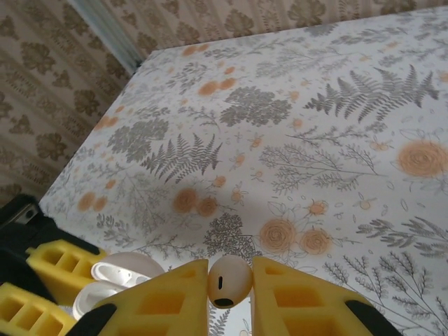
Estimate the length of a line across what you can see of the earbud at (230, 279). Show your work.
Physical size ≈ 1.5 cm
Opposite edges: (230, 255), (230, 307)
Apparent size = 307 − 255 = 52 px
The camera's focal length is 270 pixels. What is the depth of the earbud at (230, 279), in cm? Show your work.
Distance = focal length × physical size / apparent size = 270 × 1.5 / 52 = 7.8 cm
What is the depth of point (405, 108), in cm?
32.6
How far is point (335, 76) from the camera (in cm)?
40.3
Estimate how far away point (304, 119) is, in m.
0.38
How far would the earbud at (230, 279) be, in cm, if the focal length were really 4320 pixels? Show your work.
Distance = focal length × physical size / apparent size = 4320 × 1.5 / 52 = 124.6 cm
